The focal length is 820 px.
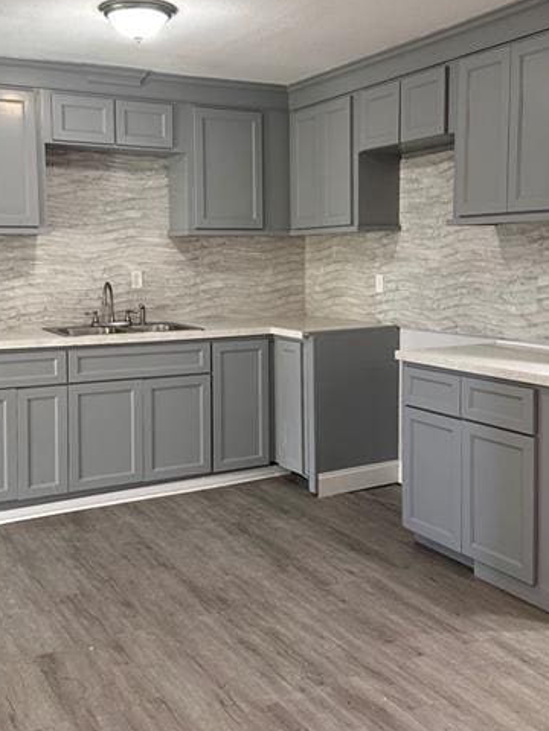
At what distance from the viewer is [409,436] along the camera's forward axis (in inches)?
149

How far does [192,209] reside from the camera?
15.9 ft

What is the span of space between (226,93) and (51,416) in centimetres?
218

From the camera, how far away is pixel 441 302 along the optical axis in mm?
4501

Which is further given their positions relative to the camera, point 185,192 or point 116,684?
point 185,192

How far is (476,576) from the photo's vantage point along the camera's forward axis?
3507mm

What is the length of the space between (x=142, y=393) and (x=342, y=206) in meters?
1.57

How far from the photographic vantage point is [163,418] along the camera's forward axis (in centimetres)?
454

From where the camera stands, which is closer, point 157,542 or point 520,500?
point 520,500

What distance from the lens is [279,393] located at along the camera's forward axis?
15.8 feet

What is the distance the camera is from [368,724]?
2464 mm

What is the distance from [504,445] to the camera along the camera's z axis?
3.27m

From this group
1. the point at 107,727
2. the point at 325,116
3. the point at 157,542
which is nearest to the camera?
the point at 107,727

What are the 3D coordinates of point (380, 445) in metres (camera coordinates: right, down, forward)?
(0.61, 0.45, 4.78)

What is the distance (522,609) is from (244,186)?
2.94 metres

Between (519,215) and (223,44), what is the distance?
1687mm

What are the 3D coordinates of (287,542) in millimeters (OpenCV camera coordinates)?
(59, 830, 3923)

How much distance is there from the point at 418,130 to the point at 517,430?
5.55 ft

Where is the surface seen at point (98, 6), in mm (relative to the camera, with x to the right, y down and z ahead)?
(-728, -1484, 3314)

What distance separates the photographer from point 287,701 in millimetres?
2583

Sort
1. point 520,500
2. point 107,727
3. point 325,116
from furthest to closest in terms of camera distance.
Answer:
1. point 325,116
2. point 520,500
3. point 107,727

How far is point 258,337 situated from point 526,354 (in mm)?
1652
